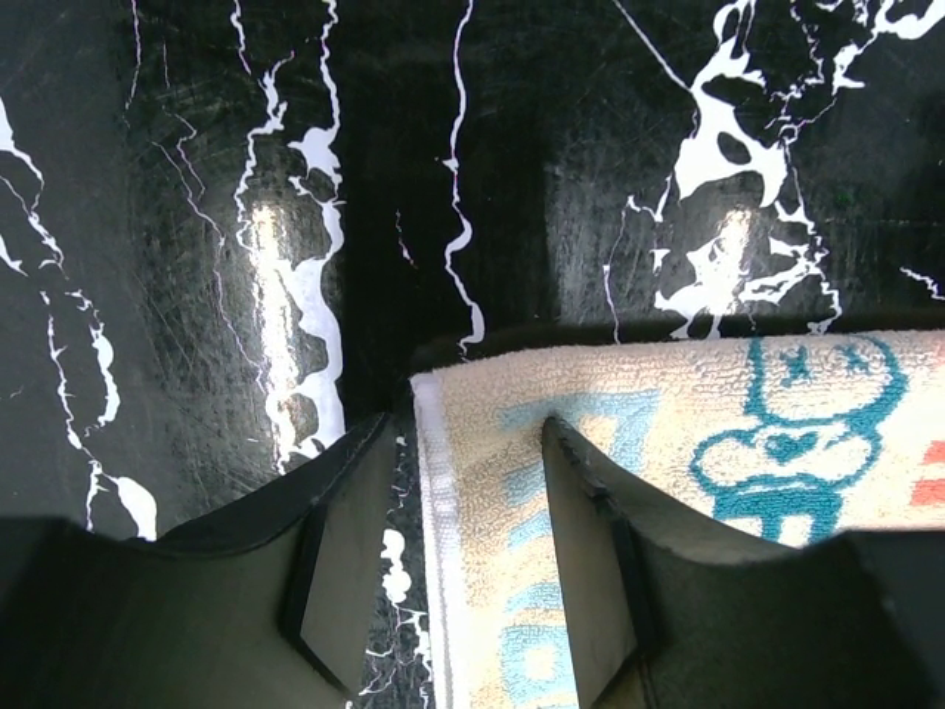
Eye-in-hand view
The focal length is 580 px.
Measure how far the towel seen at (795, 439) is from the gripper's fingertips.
9cm
